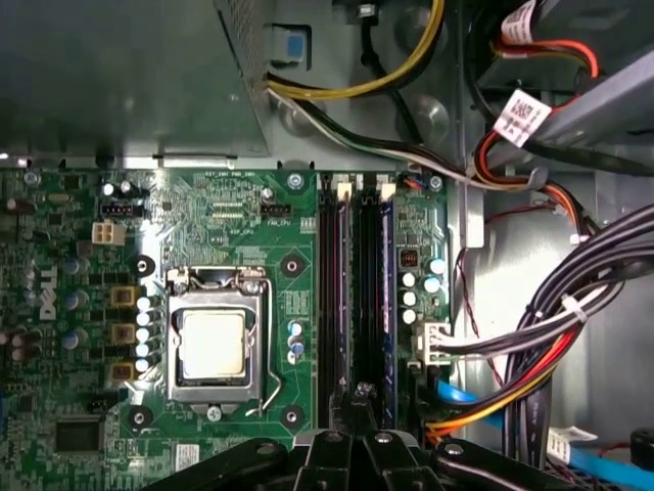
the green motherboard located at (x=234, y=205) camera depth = 207 millimeters.
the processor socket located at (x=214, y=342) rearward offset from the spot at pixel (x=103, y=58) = 82 millimeters.
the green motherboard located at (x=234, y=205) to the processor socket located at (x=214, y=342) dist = 69 millimeters.
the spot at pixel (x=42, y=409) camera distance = 198 millimeters.
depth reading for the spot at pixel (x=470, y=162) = 219 millimeters.
